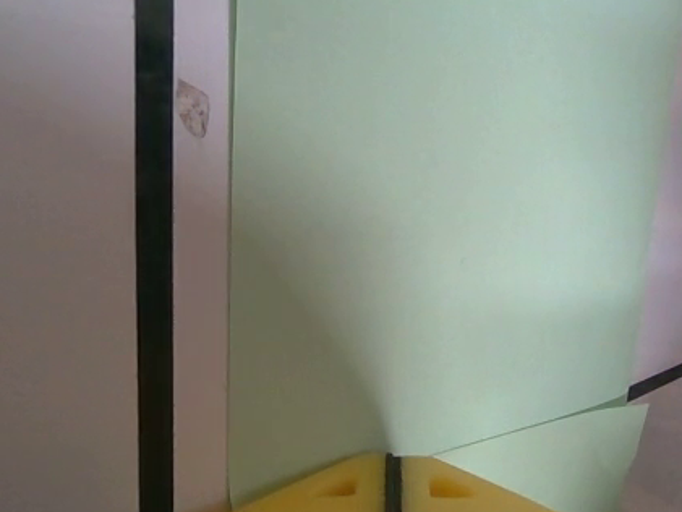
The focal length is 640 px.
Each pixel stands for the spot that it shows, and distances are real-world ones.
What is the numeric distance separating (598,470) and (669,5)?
0.101 m

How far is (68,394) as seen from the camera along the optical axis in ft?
0.214

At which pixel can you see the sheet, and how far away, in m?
(434, 154), 0.091 m

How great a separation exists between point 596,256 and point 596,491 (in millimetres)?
56

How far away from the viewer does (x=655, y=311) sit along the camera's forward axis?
145mm

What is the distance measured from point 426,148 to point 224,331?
0.125 feet

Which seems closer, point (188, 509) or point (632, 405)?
point (188, 509)

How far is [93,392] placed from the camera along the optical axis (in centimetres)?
6.7

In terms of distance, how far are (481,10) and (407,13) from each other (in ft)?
0.050

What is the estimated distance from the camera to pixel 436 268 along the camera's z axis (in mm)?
96

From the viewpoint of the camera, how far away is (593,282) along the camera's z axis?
0.410 feet

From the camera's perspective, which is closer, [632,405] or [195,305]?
[195,305]

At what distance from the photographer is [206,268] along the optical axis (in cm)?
7.2

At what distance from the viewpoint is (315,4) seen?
0.075 meters

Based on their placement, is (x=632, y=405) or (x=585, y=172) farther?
(x=632, y=405)

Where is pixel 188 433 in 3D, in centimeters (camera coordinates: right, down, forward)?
(-1.7, 2.0, 7.4)

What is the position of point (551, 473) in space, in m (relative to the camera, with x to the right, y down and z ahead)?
(0.043, 0.044, 0.127)

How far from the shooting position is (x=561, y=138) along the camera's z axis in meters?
0.110
